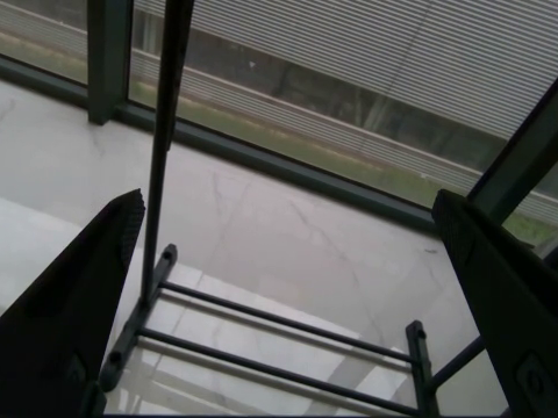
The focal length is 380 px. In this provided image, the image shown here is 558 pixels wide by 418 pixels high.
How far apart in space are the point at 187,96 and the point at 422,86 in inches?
32.60

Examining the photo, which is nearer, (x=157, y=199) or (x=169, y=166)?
(x=157, y=199)

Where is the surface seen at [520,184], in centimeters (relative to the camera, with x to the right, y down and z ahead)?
(76.4, -8.0, 125.9)

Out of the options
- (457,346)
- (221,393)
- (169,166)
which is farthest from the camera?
(169,166)

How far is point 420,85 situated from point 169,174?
886 millimetres

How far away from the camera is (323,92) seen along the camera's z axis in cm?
134.1

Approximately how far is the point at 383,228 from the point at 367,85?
1.658 feet

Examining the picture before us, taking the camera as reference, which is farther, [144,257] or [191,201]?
[191,201]

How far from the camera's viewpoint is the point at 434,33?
3.937ft

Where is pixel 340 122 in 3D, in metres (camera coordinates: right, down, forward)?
(0.215, -0.312, 1.391)

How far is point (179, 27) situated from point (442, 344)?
1038 millimetres

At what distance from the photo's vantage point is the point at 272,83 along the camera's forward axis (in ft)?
4.426

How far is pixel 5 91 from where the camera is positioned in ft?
4.379

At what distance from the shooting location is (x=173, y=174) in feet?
4.174

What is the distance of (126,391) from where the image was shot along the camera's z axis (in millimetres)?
722

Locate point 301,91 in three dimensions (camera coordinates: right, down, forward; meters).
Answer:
(0.075, -0.415, 1.349)

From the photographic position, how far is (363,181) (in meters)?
1.499

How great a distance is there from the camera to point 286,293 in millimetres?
1041

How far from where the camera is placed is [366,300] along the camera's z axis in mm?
1118

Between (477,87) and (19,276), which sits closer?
(19,276)

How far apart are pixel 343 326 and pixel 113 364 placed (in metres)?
0.577

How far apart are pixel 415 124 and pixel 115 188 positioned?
1.023 meters

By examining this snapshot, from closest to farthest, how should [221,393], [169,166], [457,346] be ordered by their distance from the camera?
[221,393] → [457,346] → [169,166]
